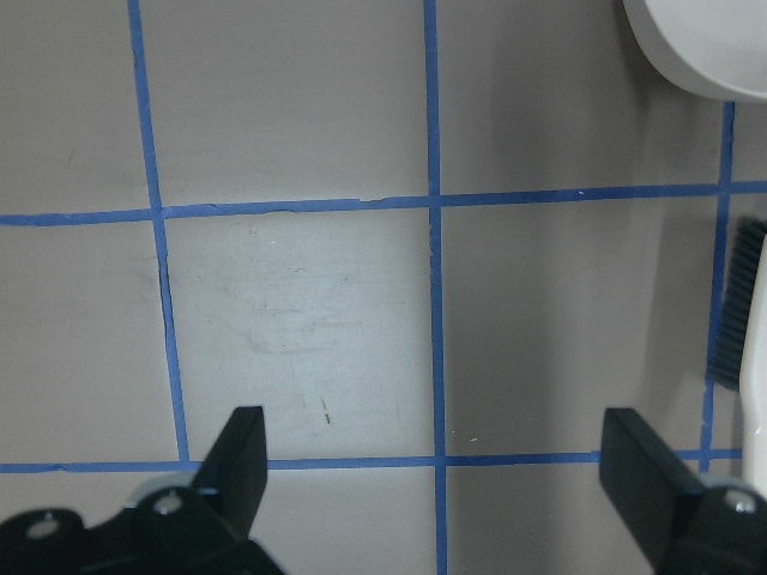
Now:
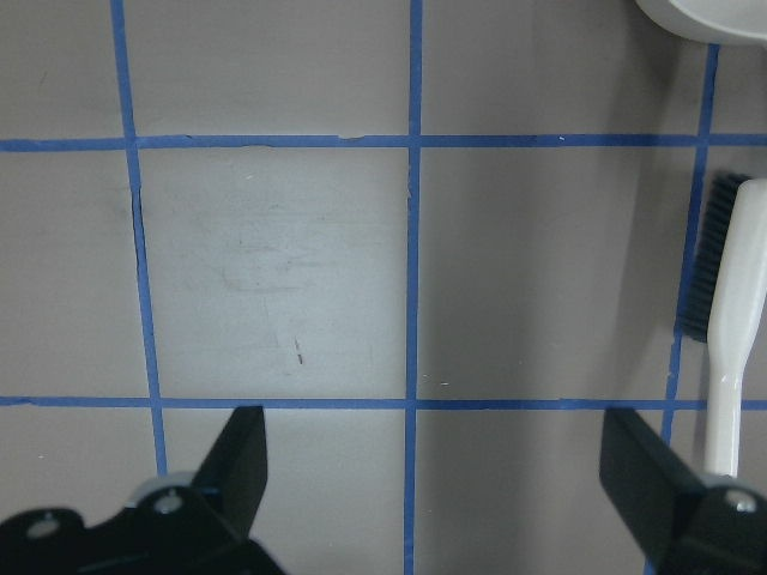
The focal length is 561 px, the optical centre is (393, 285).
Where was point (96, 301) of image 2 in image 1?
[125, 367]
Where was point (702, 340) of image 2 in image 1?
[734, 389]
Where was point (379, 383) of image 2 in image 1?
[407, 441]
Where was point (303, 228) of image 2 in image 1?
[327, 289]
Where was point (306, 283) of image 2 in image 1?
[331, 343]
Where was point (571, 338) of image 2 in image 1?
[599, 390]
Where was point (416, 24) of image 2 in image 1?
[432, 88]
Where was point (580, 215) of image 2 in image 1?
[603, 266]
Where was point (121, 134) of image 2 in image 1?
[148, 206]
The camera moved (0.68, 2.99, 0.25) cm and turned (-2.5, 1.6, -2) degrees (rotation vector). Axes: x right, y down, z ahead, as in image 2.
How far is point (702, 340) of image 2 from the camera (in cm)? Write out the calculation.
Match in image 1: (734, 389)
Lens distortion: small
Corrected for the turn = (734, 389) rotated by (2.5, -1.6, 2) degrees = (707, 374)
Parallax in y = 374 - 340 = 34 px
Pixels from centre = 374 - 285 = 89 px
Depth = (focal length * move down - pixels from centre * move ahead) / parallax = (561 * 2.99 - 89 * 0.25) / 34 = (1677.39 - 22.25) / 34 = 1655.14 / 34 = 48.7 cm
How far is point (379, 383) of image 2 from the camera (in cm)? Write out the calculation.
Match in image 1: (407, 441)
Lens distortion: small
Corrected for the turn = (407, 441) rotated by (2.5, -1.6, 2) degrees = (386, 415)
Parallax in y = 415 - 383 = 32 px
Pixels from centre = 415 - 285 = 130 px
Depth = (focal length * move down - pixels from centre * move ahead) / parallax = (561 * 2.99 - 130 * 0.25) / 32 = (1677.39 - 32.5) / 32 = 1644.89 / 32 = 51.4 cm
